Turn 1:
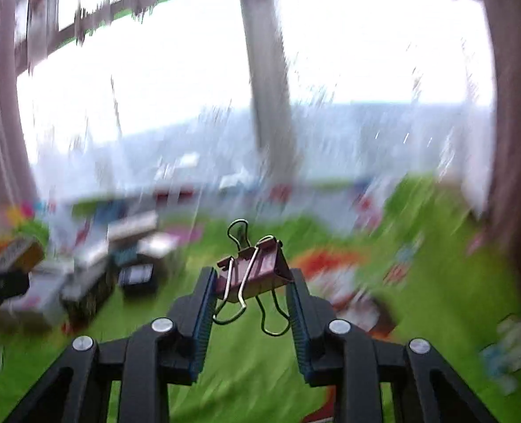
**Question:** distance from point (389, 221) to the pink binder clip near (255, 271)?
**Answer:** 33.2 centimetres

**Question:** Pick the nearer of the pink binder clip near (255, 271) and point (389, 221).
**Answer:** the pink binder clip near (255, 271)

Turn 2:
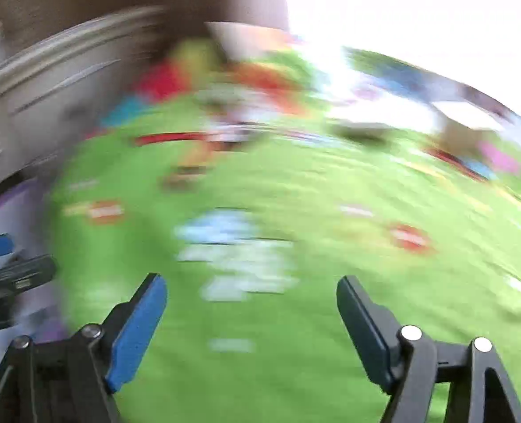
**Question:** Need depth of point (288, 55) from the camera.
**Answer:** 42.8 centimetres

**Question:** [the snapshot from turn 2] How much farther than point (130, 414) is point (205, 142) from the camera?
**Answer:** 21.1 centimetres

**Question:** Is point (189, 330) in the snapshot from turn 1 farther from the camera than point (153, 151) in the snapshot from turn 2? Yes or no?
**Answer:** no

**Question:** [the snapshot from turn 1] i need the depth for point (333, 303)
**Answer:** 29.3 centimetres

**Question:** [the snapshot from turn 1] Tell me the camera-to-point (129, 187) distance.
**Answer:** 62.3 centimetres

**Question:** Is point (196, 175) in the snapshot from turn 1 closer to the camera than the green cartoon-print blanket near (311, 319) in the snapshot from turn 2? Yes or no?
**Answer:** no

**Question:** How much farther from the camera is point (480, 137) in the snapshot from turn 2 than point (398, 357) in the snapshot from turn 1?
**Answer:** 22.0 centimetres

